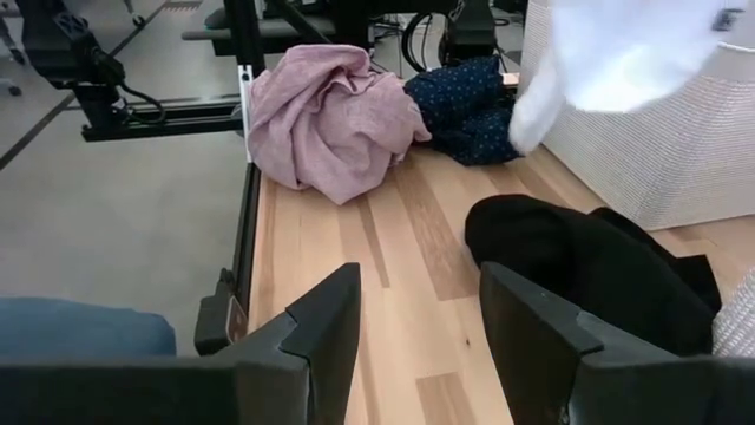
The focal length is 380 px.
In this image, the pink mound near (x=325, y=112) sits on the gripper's left.
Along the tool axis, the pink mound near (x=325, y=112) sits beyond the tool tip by 39 cm.
